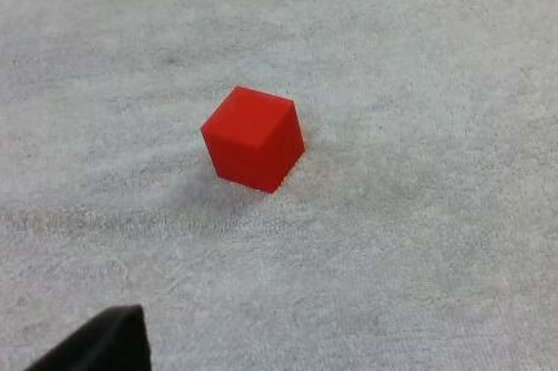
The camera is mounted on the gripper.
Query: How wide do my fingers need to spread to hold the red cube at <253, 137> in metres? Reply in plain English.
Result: Probably around 0.059 m.
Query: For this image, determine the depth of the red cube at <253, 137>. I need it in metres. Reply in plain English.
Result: About 0.422 m from the camera.
